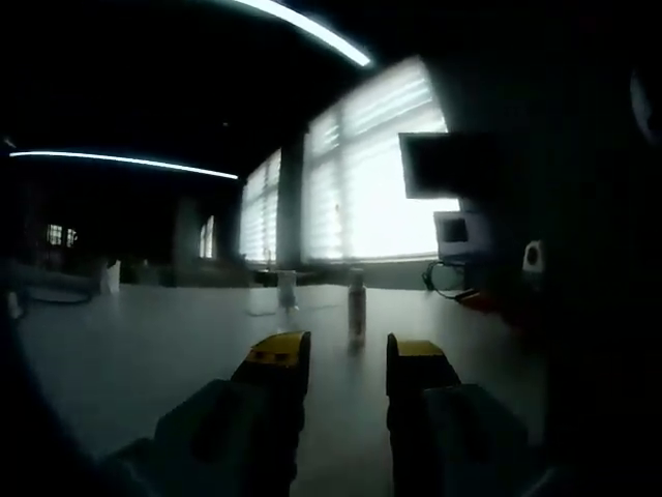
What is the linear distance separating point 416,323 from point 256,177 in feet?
13.118

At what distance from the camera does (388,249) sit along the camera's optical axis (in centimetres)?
168.6

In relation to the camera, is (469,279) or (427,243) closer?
(469,279)

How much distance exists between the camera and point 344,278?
1.955m

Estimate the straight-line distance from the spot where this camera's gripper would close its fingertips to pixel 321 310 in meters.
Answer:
0.511

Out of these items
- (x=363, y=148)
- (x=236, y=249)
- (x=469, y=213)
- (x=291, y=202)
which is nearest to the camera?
(x=469, y=213)

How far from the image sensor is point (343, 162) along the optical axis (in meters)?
2.135

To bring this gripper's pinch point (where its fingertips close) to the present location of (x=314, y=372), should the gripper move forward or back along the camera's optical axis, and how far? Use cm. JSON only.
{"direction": "forward", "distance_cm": 9.8}

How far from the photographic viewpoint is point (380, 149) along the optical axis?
180.7 centimetres

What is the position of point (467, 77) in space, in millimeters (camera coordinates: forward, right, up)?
(1095, 996, 1260)

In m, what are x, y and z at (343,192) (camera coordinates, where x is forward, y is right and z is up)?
(2.094, 0.067, 0.483)

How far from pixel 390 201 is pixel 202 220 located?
4215 millimetres

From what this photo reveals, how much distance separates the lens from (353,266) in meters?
1.895

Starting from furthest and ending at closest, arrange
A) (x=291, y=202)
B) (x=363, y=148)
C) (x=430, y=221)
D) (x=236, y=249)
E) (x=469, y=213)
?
(x=236, y=249) → (x=291, y=202) → (x=363, y=148) → (x=430, y=221) → (x=469, y=213)

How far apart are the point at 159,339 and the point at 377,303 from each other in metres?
0.629

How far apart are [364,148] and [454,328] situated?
75.07 inches

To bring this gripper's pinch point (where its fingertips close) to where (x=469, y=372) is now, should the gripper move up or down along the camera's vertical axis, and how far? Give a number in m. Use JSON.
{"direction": "down", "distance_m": 0.094}

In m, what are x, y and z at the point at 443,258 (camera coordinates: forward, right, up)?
(0.953, 0.503, -0.078)

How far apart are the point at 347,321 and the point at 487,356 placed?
1.057 ft

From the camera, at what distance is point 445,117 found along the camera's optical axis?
128.3 centimetres

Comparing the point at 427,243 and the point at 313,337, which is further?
the point at 427,243

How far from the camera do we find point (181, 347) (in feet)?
0.766

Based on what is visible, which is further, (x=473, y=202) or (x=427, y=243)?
(x=427, y=243)

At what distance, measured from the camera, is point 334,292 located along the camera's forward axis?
3.275 ft

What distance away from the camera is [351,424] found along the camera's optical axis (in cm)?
12.6

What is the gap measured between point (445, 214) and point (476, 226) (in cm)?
19.2

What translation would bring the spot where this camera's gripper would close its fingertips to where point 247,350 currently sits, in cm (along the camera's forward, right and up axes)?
(14.9, -12.8, -10.8)
